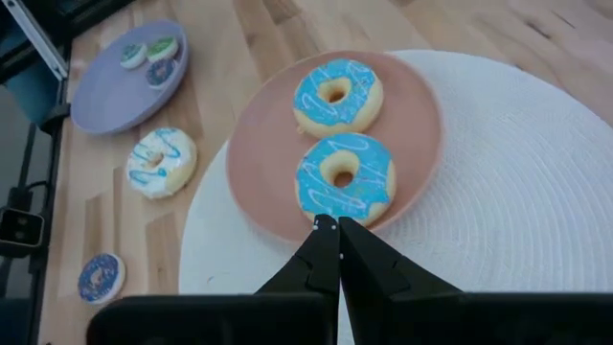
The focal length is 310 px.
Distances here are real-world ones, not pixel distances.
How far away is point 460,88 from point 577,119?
0.09 m

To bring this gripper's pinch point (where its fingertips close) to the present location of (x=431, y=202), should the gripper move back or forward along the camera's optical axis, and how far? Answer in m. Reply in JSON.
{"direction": "forward", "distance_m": 0.135}

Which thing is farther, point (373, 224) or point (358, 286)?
point (373, 224)

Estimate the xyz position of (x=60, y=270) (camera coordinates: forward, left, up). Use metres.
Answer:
(0.350, 0.280, -0.109)

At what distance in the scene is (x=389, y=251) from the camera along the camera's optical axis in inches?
3.03

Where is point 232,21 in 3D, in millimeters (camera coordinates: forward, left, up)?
(445, 108, 220)

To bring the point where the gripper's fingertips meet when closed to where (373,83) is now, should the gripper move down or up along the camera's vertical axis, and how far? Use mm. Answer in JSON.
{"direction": "up", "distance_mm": 98}

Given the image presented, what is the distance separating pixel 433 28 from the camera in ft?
1.05

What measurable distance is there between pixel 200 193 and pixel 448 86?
0.26 m

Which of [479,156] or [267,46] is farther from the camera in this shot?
[267,46]

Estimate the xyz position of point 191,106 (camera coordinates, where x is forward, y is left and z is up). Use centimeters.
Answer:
(39.5, 14.8, 8.6)

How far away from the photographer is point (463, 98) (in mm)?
272

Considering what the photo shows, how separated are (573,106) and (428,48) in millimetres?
133

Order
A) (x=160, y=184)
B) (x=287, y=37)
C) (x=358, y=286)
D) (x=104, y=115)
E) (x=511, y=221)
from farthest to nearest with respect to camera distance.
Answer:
(x=104, y=115) → (x=287, y=37) → (x=160, y=184) → (x=511, y=221) → (x=358, y=286)

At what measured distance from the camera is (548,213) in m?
0.21

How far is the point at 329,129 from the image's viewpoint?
0.27 metres

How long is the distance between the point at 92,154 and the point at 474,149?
46.3cm

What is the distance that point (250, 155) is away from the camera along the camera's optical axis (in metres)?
0.31

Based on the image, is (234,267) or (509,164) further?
(234,267)

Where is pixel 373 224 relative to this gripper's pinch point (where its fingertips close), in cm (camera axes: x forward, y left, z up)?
(12.3, -3.9, -1.9)

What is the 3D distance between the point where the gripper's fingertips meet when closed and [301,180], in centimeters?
14.4

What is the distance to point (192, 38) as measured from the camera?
1.510 ft

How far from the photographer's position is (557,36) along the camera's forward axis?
269 mm

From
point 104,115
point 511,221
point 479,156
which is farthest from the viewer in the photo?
point 104,115

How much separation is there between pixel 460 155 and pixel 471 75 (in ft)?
0.27

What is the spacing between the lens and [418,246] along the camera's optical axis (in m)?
0.23

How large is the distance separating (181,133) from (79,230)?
0.575 ft
